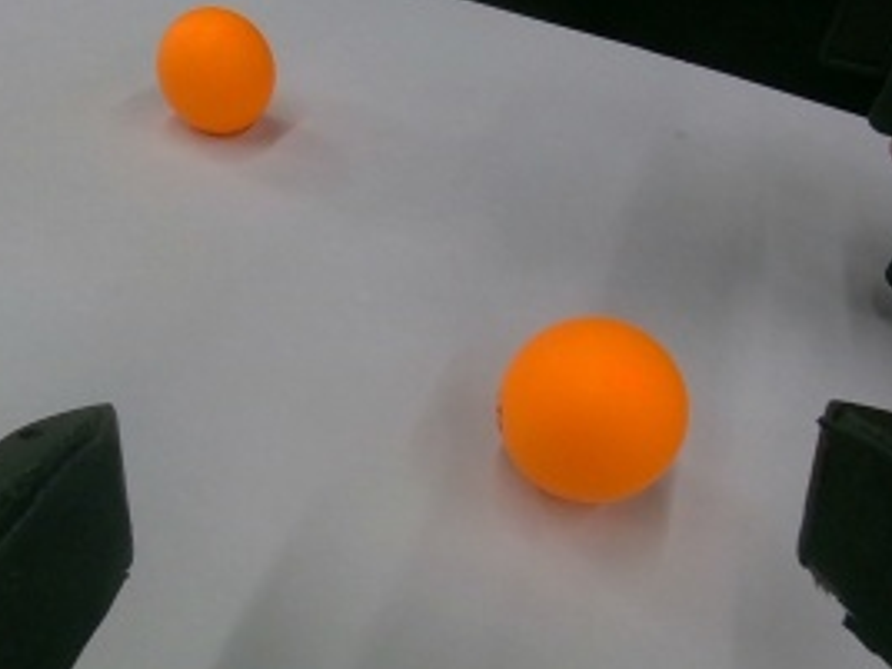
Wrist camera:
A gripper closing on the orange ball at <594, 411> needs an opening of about 3.8 centimeters.
